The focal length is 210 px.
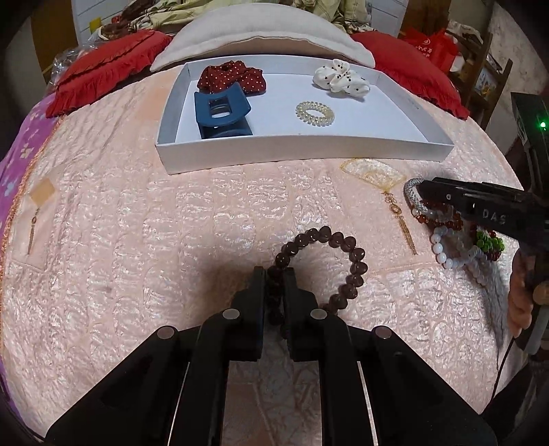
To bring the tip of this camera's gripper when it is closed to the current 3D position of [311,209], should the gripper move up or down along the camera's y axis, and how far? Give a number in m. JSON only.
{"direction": "up", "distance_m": 0.046}

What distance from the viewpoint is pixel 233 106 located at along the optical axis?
0.552 ft

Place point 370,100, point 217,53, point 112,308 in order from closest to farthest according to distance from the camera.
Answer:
1. point 112,308
2. point 370,100
3. point 217,53

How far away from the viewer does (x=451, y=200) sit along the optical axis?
12.9 cm

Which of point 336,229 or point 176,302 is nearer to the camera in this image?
point 176,302

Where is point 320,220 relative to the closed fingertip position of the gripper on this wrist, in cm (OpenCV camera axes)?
(3.5, -3.8, 1.8)

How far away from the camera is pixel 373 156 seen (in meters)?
0.185

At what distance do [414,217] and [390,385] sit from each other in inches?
6.39

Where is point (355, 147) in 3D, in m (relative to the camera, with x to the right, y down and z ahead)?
(0.075, -0.069, 0.170)

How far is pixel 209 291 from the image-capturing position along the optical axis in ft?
0.392

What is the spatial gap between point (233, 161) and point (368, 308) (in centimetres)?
14.7

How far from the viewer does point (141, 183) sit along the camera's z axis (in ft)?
0.502

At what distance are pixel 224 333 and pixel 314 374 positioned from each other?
0.075m

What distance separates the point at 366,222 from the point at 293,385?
0.410 ft

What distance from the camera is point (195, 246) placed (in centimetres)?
13.2

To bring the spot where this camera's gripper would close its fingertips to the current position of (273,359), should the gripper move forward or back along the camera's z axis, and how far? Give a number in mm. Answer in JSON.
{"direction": "back", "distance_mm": 28}

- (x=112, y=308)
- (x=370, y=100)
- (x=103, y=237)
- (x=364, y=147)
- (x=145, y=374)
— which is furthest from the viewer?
(x=370, y=100)

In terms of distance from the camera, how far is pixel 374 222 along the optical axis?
6.00 inches

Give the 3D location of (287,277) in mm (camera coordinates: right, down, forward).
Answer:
(8, 27, 106)

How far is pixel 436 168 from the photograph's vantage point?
0.200m

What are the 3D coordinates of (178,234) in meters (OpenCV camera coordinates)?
(-0.063, 0.007, 0.135)

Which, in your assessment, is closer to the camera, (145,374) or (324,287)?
(145,374)

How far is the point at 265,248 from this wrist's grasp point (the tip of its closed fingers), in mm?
21

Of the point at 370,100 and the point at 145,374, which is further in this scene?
the point at 370,100

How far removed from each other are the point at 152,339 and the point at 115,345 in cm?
8.2

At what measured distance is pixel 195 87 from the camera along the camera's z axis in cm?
23.7

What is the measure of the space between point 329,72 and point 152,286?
311 mm
